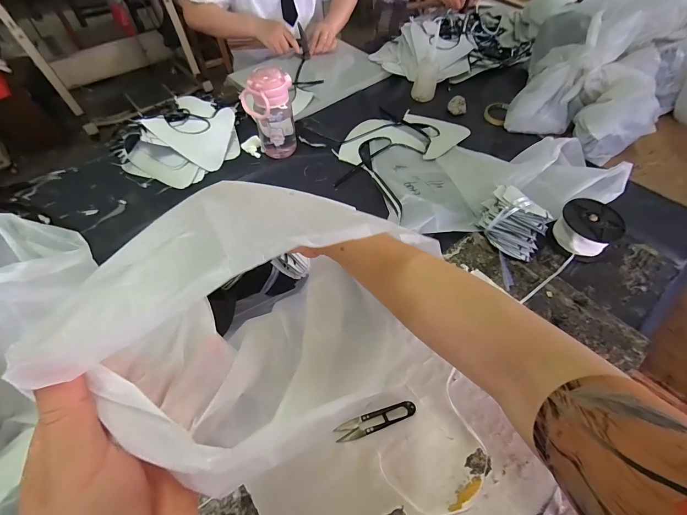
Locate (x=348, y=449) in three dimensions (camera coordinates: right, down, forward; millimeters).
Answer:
(6, 230, 368)

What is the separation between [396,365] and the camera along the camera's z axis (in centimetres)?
43.0

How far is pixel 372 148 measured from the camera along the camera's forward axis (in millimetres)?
731

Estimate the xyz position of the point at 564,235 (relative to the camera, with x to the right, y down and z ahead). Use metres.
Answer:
(0.383, -0.039, 0.532)

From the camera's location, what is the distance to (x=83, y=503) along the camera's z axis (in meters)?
0.136

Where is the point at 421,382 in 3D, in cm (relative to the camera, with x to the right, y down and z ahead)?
(10.5, 17.0, 41.6)

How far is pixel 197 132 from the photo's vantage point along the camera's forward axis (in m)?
0.695

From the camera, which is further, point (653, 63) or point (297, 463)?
point (653, 63)

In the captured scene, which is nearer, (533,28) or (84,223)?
(84,223)

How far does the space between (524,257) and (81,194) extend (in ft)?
2.913

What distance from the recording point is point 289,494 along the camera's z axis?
13.66 inches

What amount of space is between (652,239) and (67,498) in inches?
33.09

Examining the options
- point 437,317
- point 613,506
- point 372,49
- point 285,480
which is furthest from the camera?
point 372,49

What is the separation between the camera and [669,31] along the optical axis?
2.409ft

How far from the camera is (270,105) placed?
0.603 metres

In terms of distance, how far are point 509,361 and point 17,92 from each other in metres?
2.708

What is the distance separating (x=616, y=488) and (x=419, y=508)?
0.785 ft

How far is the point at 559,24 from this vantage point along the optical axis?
0.820m

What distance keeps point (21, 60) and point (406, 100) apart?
7.145 feet

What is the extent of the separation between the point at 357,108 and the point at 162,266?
803 millimetres

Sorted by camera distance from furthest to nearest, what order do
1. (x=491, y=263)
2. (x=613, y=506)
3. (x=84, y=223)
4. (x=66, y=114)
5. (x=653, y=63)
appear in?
(x=66, y=114) → (x=653, y=63) → (x=84, y=223) → (x=491, y=263) → (x=613, y=506)

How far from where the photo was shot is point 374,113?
0.830 metres

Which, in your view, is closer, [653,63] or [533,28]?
[653,63]
